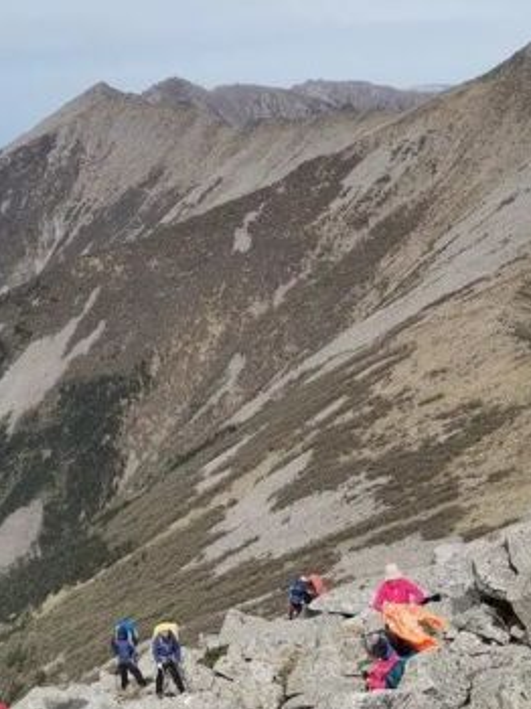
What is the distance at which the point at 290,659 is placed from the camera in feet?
115

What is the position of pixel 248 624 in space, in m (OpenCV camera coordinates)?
(-0.73, 11.74, 49.22)

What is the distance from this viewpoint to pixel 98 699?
1553 inches

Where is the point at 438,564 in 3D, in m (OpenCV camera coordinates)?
(5.87, 7.27, 39.63)

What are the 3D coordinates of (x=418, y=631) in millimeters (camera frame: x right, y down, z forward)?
(3898, 7151, 29534)

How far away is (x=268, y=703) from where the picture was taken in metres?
31.8

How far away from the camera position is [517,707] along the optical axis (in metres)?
22.1

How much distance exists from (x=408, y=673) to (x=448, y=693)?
1.53 m

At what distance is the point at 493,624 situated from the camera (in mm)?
30262

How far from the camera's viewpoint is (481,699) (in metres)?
22.9

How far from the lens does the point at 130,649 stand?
138 feet

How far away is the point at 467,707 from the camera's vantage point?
22.9 m

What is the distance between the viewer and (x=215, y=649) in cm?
4948
